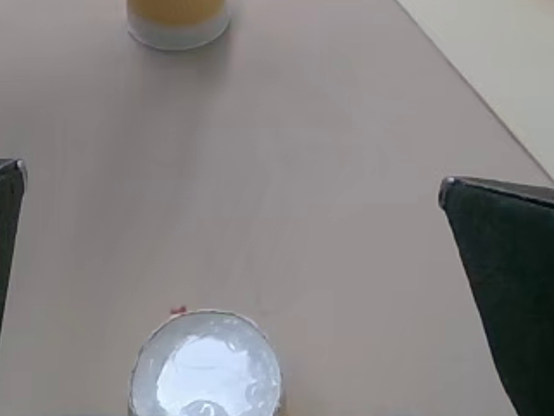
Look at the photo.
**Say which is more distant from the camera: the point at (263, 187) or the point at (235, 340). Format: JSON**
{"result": "point at (263, 187)"}

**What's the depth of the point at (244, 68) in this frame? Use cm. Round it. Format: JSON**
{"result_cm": 44}

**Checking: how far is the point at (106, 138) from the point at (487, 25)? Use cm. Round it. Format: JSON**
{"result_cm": 27}

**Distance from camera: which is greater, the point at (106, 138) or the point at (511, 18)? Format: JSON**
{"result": "point at (511, 18)"}

